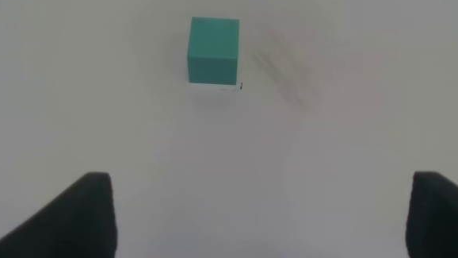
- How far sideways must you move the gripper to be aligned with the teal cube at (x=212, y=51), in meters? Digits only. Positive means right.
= -0.034
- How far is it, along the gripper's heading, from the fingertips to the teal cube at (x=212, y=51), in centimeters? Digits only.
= 24.9
